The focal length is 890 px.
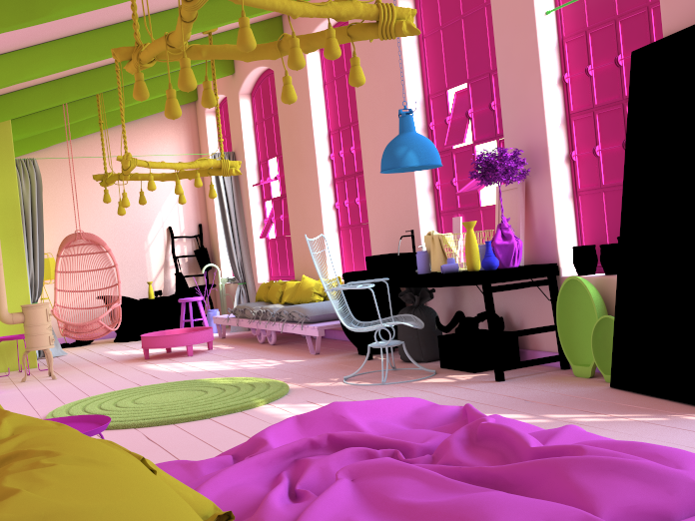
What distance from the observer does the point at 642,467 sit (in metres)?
2.43

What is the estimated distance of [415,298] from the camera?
799 cm

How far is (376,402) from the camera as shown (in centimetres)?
355

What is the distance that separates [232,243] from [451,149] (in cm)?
563

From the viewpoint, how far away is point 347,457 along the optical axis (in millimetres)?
2886

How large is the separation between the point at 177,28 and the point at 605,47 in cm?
325

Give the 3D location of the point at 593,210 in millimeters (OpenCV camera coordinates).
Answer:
(1856, -380, 6767)

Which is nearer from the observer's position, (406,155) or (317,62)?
(406,155)

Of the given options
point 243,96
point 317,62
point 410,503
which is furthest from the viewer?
point 243,96

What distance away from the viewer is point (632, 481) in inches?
94.6

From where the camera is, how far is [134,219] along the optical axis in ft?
48.0

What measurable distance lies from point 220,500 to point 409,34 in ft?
10.9

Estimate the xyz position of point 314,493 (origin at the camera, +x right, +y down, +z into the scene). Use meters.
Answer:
(-0.10, 0.72, 2.73)

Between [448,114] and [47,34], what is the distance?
3740 mm

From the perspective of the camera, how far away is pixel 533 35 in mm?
6860

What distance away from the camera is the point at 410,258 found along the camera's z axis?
7.89 m

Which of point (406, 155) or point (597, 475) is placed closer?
point (597, 475)

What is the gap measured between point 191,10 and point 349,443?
2.49 meters

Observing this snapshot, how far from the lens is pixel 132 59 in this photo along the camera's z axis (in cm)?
553

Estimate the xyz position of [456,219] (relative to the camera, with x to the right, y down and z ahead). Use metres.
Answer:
(1.03, -0.39, 8.44)

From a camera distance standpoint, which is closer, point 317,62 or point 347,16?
point 347,16

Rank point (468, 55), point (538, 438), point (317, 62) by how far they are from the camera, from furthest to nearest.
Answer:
1. point (317, 62)
2. point (468, 55)
3. point (538, 438)

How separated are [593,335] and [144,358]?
6.13 m
